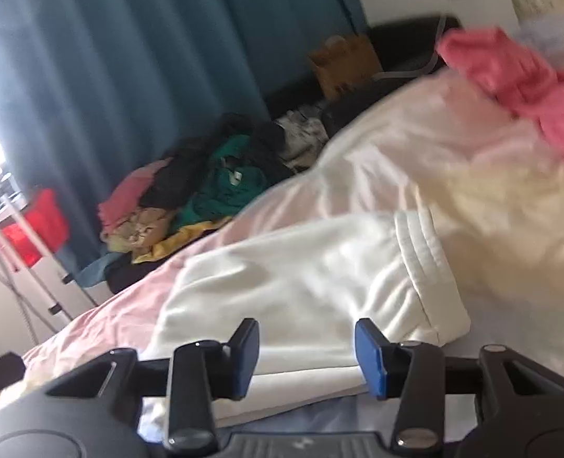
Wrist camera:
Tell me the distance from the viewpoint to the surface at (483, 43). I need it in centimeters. Roughly 63.0 centimeters.
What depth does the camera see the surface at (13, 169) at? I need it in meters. The surface at (13, 169) sits about 1.406 meters away.
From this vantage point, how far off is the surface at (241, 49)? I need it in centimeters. Estimated at 154.8 centimeters.
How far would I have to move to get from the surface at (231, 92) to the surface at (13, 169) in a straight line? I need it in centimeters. I get 103.6 centimeters.
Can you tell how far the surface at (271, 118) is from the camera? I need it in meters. I'd say 1.636 meters.
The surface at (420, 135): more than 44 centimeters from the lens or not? Yes
